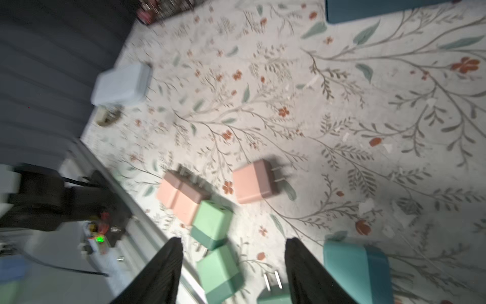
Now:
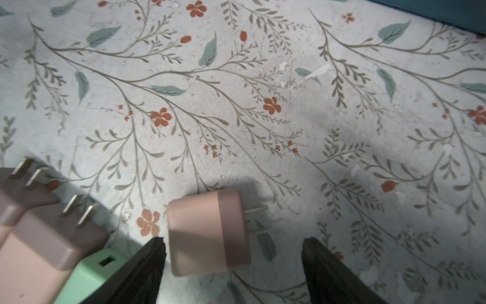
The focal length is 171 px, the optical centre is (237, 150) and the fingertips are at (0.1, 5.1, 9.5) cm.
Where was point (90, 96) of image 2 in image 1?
[197, 134]
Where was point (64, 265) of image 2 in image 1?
[197, 201]
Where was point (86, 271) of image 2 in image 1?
[206, 204]
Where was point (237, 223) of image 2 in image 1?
[264, 174]
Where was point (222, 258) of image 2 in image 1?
[258, 192]
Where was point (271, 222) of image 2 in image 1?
[291, 179]
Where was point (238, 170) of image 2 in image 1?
[268, 152]
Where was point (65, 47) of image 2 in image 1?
[186, 115]
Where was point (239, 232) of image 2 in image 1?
[265, 179]
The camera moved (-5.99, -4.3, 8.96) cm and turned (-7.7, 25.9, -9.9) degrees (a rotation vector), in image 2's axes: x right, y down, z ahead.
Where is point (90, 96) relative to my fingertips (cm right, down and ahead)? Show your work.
Same point in image 1: (197, 134)
Lens distortion: small
Without the rotation = (197, 134) rotated by (7.7, -25.9, 9.9) degrees = (103, 86)
Disparity in x = 103 − 90 = 13 px
Pixels from centre = 103 − 237 = -134 px
Depth = (focal length × move right − pixels from centre × move ahead) ÷ disparity = (171 × (-5.99) − (-134) × 8.96) ÷ 13 = (-1024.29 − (-1200.64)) ÷ 13 = 176.35 ÷ 13 = 13.6 cm
Right of the camera ≈ -11.7 cm
Down from the camera ≈ -3.9 cm
Offset = (right, down, depth) − fingertips = (-11.7, -3.9, 13.6) − (0.1, 5.1, 9.5) = (-11.8, -9.0, 4.1) cm
Between the fingers? no
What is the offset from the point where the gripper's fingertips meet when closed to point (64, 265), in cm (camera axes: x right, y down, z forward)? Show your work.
Same point in image 1: (197, 201)
Lens distortion: small
Without the rotation = (197, 201) rotated by (7.7, -25.9, 9.9) degrees = (93, 169)
Disparity in y = 169 − 265 = -96 px
Pixels from centre = 169 − 150 = 19 px
Depth = (focal length × move down − pixels from centre × move ahead) ÷ disparity = (171 × (-4.3) − 19 × 8.96) ÷ (-96) = (-735.3 − 170.24) ÷ (-96) = -905.54 ÷ (-96) = 9.4 cm
Right of the camera ≈ -9.6 cm
Down from the camera ≈ 6.0 cm
Offset = (right, down, depth) − fingertips = (-9.6, 6.0, 9.4) − (0.1, 5.1, 9.5) = (-9.7, 0.9, -0.1) cm
Between the fingers? no
